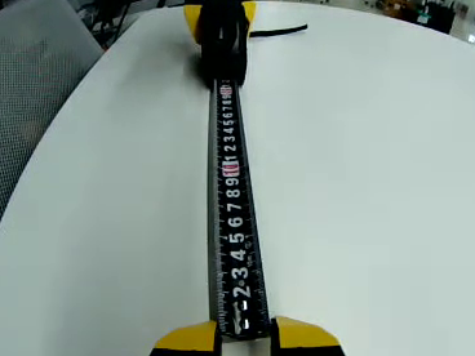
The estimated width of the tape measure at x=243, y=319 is 2.5 cm.
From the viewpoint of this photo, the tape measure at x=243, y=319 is 11.1 cm away.
